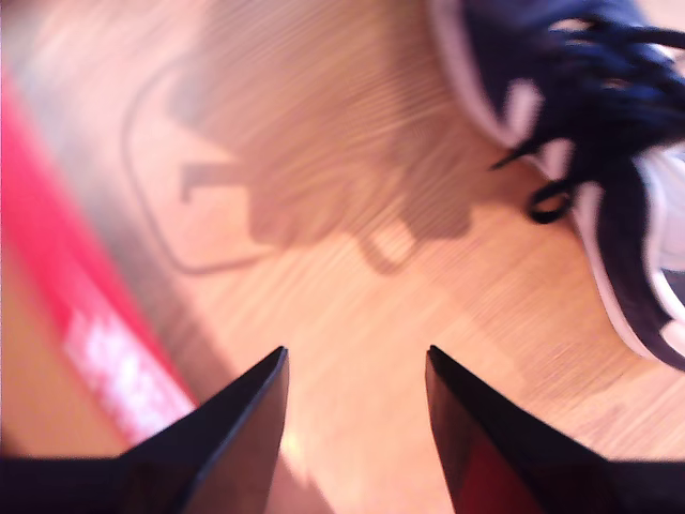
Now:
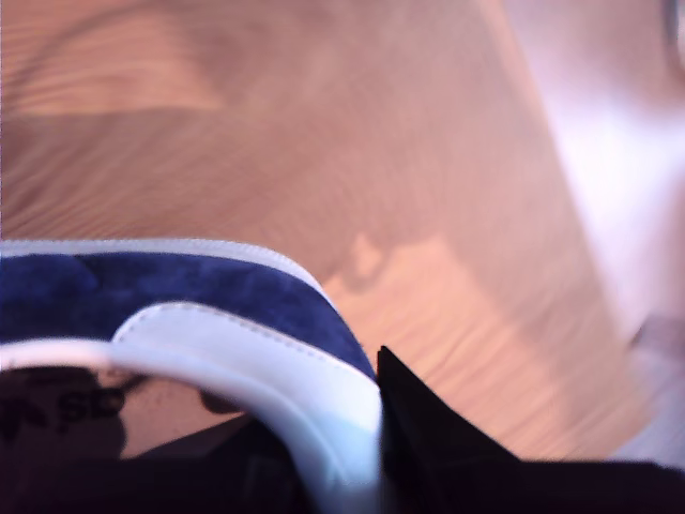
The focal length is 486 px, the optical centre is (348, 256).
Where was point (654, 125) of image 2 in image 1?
out of view
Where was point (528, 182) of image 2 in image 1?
out of view
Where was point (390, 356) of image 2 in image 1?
on the gripper
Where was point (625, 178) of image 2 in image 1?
out of view
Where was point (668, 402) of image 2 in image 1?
out of view
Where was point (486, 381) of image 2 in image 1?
out of view
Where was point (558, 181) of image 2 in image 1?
out of view
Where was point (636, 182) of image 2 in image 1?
out of view
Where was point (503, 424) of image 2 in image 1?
out of view
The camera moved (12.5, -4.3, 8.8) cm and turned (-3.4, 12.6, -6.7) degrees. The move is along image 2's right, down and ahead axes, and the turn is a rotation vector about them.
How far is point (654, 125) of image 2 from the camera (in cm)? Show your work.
Match in image 1: out of view, so can't triangulate
Depth by eye ≈ 27.8 cm
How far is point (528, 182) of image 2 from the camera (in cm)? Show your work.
Match in image 1: out of view, so can't triangulate
Depth by eye ≈ 25.9 cm
